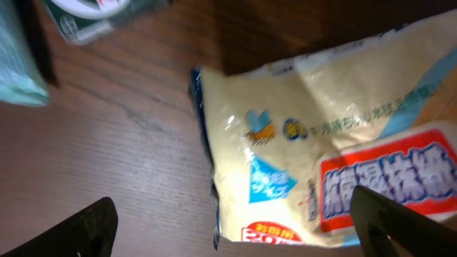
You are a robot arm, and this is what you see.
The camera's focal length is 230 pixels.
Query: If you read the image row by row starting at the top edge, which of the pale green packet at (23, 85) or the package at (86, 18) comes up first?
Result: the package
Query: Cropping away the lower part of the picture bit by bit, which of the pale green packet at (23, 85) or the package at (86, 18) is the last to remain?
Result: the package
Query: If the robot turns its camera a little to the left, does the package at (86, 18) move toward the middle of the view?
Result: yes
Query: Which way, left or right, should a helper shove the pale green packet at (23, 85), as seen by the camera, so the gap between it and the gripper grows?
Result: left
